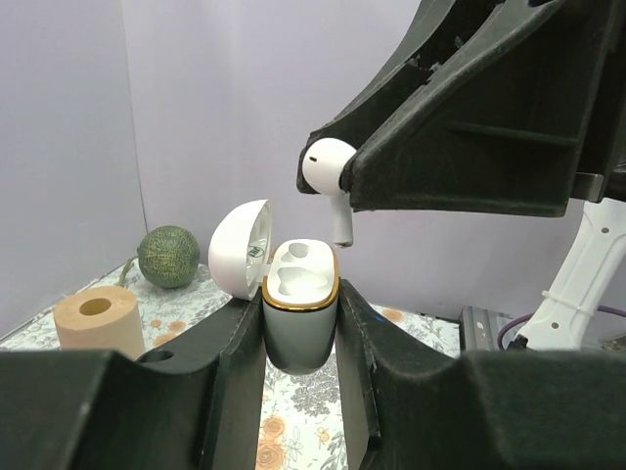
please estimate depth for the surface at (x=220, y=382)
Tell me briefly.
Estimated at 0.067 m.
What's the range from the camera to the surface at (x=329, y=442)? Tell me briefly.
Its depth is about 0.486 m.
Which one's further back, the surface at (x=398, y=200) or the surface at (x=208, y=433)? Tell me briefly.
the surface at (x=398, y=200)
